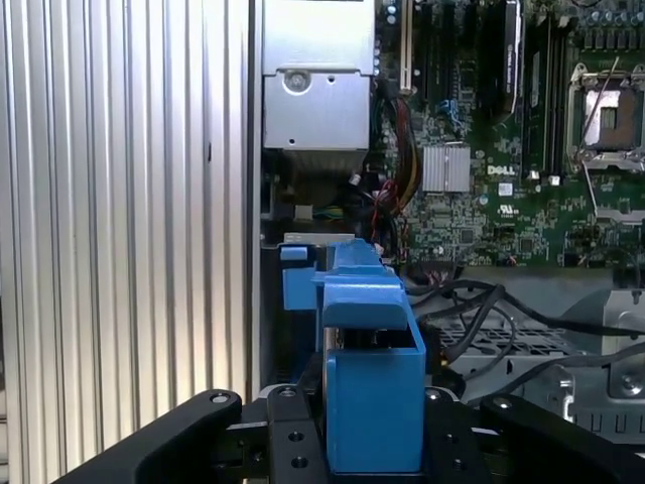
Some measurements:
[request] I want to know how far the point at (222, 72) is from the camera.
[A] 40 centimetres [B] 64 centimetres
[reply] [A] 40 centimetres
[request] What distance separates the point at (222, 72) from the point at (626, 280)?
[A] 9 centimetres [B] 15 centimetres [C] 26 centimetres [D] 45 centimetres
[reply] [D] 45 centimetres
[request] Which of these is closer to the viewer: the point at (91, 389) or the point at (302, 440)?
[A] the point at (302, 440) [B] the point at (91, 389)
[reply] [A] the point at (302, 440)
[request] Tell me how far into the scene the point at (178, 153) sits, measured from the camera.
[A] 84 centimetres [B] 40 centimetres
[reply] [B] 40 centimetres
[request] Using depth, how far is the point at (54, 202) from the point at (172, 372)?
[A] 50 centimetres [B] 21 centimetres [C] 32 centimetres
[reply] [B] 21 centimetres
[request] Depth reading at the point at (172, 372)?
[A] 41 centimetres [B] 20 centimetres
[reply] [A] 41 centimetres
